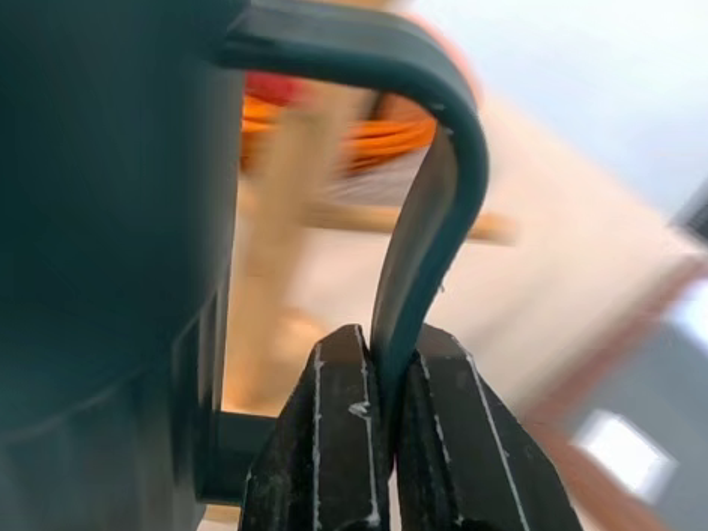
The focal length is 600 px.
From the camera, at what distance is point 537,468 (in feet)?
0.215

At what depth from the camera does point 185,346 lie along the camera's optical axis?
0.076 m

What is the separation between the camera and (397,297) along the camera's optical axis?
0.249 ft

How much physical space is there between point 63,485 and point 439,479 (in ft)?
0.153

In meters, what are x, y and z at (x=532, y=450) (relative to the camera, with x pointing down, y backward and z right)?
(0.021, -0.067, 0.020)

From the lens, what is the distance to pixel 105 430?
0.232 feet

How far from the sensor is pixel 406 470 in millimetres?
76

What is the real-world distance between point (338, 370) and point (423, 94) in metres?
0.035

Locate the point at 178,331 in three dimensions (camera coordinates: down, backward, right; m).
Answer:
(0.008, -0.074, -0.022)

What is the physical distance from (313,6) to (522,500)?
0.187ft

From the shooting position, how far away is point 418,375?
77mm

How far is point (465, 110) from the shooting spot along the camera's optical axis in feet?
0.206

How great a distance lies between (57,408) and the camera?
6.5 cm

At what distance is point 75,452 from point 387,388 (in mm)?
40

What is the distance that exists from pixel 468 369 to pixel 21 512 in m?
0.060

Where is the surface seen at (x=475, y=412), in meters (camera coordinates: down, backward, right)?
(0.017, -0.070, 0.014)

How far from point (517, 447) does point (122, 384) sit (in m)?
0.047

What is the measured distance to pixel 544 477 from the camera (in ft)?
0.213
